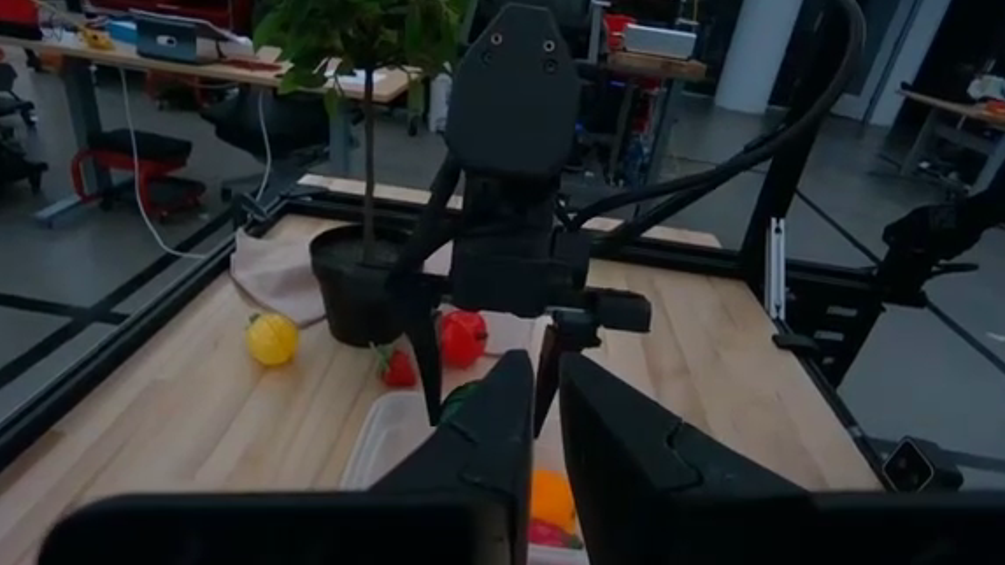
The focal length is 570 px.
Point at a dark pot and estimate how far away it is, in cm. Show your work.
Position in the image: (363, 325)
Opposite edges: (352, 344), (359, 225)
Apparent size = √((359 - 352)² + (344 - 225)²) = 119 px
Actual size ≈ 13.3 cm
Depth = focal length × actual size / apparent size = 570 × 13.3 / 119 = 63.7 cm
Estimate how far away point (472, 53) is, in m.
0.255
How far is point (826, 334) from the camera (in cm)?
91.3
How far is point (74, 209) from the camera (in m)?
2.583
